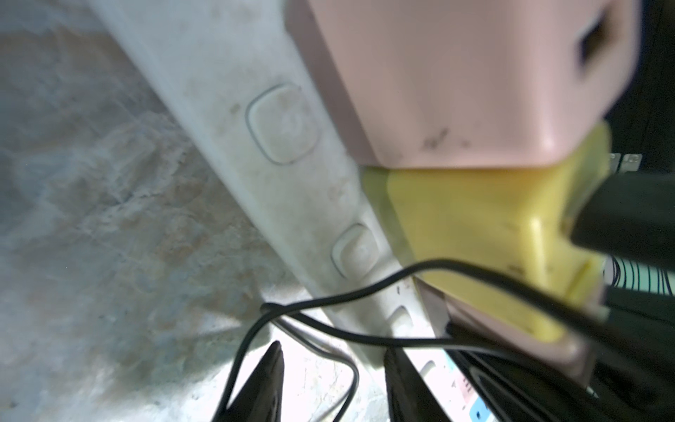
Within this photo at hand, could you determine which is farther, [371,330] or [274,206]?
[371,330]

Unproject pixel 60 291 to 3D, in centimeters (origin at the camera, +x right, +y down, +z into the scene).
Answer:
(-7.5, 2.0, 6.5)

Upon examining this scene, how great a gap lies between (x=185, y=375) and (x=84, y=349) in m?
0.031

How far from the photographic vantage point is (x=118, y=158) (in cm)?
6.6

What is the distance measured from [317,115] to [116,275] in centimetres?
7.4

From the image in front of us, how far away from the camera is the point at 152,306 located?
0.076 metres

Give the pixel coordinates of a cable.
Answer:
(329, 329)

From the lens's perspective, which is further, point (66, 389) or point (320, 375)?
point (320, 375)

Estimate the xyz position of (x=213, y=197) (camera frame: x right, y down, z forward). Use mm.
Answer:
(-40, -5, 80)

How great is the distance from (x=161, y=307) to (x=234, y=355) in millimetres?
33

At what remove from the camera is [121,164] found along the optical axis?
6.6cm

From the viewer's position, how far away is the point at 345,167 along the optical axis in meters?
0.068

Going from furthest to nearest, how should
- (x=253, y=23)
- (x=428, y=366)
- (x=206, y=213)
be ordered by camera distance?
(x=428, y=366)
(x=206, y=213)
(x=253, y=23)

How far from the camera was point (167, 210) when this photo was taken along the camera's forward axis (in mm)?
74

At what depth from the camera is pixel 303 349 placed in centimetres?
11.1

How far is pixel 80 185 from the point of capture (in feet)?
0.206

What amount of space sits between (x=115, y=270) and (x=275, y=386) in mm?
61

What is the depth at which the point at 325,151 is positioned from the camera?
0.064 meters
